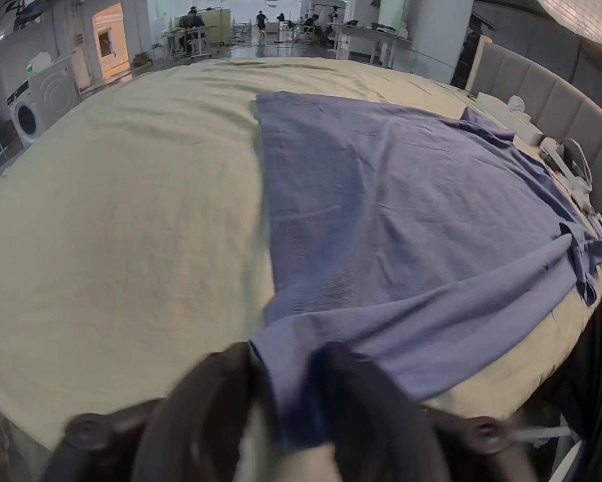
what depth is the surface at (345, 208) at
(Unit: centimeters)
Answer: ~18.0 cm
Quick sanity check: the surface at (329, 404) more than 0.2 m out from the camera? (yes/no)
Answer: No
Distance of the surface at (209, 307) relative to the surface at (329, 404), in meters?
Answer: ~0.087 m
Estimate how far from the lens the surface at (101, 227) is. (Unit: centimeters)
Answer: ~15.7 cm
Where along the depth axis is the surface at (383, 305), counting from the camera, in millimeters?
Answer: ~122 mm
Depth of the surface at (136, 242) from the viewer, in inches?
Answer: ~5.9 in
